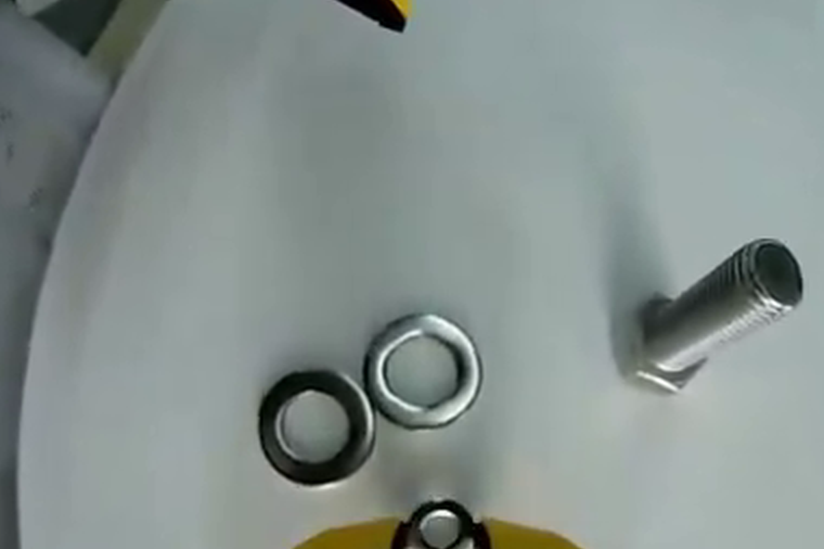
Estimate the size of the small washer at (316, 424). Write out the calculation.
True size: about 3.5 cm
Opposite edges: (316, 369), (316, 484)
Size in pixels = 484 - 369 = 115 px
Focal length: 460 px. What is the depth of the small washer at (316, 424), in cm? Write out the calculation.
Distance from the camera = focal length * true size / size in pixels = 460 * 3.5 / 115 = 14.0 cm
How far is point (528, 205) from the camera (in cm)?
15.8
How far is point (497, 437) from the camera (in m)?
0.133
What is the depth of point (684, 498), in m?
0.125
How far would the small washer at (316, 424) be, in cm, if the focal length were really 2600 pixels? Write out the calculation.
Distance from the camera = focal length * true size / size in pixels = 2600 * 3.5 / 115 = 79.1 cm
